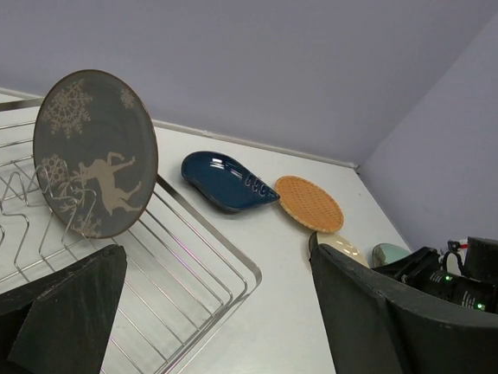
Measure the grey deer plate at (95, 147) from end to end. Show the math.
Real span ≈ 20.8 cm
Edges: (80, 71), (111, 236)
Span in pixels = √((111 - 80)² + (236 - 71)²) = 168 px
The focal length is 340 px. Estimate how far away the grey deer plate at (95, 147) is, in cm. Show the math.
Distance from the camera = focal length · real span / span in pixels = 340 · 20.8 / 168 = 42.1 cm
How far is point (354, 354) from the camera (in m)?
0.103
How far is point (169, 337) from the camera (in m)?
0.426
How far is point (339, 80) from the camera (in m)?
0.833
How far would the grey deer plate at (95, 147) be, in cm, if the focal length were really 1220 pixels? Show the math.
Distance from the camera = focal length · real span / span in pixels = 1220 · 20.8 / 168 = 151.0 cm
